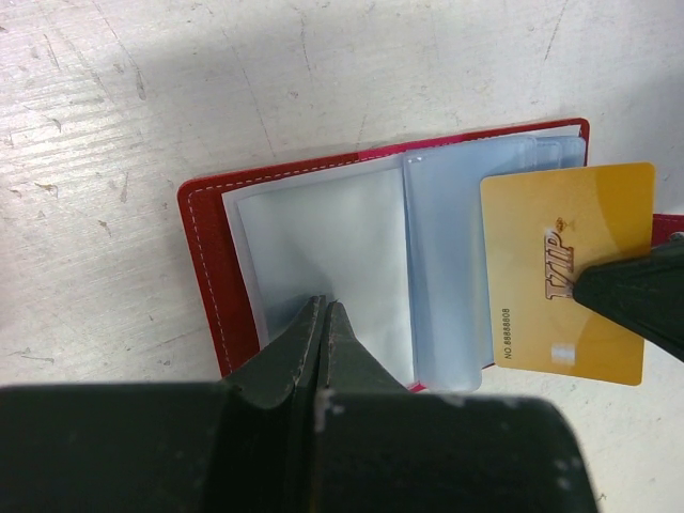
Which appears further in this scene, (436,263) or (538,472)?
(436,263)

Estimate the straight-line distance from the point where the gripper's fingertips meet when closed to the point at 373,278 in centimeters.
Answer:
2.3

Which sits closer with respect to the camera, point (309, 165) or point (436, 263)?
point (309, 165)

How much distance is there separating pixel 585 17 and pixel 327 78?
106 mm

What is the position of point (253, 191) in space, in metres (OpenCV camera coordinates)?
(-0.028, -0.022, 0.135)

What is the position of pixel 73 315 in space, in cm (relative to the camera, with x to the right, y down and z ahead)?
(-8.3, 1.7, 12.9)

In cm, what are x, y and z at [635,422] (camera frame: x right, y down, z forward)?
(17.8, 9.7, 25.1)

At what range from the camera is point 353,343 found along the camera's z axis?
3.97 inches

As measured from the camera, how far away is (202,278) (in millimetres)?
138

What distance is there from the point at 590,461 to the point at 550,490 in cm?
27.6

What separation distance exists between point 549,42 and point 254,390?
0.535ft

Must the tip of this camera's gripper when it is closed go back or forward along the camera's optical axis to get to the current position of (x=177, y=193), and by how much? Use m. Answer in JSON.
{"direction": "back", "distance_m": 0.021}

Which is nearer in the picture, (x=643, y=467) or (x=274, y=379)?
(x=274, y=379)

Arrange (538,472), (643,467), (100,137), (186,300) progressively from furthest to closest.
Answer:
(643,467)
(186,300)
(100,137)
(538,472)

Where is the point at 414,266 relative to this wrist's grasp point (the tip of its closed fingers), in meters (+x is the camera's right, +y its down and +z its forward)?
(0.034, -0.015, 0.014)

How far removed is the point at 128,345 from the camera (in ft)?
0.450

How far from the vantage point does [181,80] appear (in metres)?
0.120

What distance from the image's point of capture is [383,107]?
14.2 centimetres

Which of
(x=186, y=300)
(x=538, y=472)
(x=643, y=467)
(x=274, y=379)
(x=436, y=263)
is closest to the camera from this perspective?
(x=538, y=472)

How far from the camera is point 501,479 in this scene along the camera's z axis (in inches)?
1.16

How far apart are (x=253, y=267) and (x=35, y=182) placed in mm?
66

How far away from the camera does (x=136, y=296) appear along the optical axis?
0.438 feet

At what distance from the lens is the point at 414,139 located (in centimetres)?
14.9

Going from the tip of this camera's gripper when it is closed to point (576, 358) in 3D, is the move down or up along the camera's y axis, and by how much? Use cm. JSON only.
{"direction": "down", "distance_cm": 2.1}

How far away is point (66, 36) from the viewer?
0.108 metres

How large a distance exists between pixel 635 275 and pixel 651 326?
0.018 metres

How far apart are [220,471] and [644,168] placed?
150 mm
